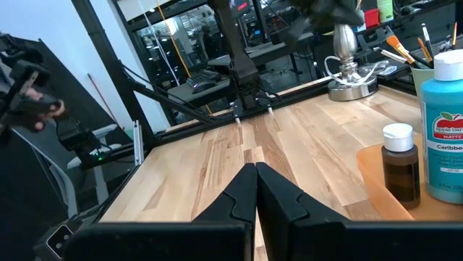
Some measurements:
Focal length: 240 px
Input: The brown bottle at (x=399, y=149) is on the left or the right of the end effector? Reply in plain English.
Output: With respect to the fingers, the brown bottle at (x=399, y=149) is located on the right.
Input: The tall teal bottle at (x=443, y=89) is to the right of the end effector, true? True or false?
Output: true
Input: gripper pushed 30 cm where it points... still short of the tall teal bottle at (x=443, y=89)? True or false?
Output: false
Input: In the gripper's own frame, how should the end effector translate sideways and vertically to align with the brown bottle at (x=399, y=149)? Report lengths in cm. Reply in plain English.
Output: Aligning the claw with the brown bottle at (x=399, y=149) in the gripper frame takes 16.2 cm right and 5.0 cm down.
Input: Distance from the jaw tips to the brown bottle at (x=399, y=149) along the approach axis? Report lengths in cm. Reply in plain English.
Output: Ignoring sideways offset, the brown bottle at (x=399, y=149) is ahead of the fingertips along the tool axis by 12.8 cm.
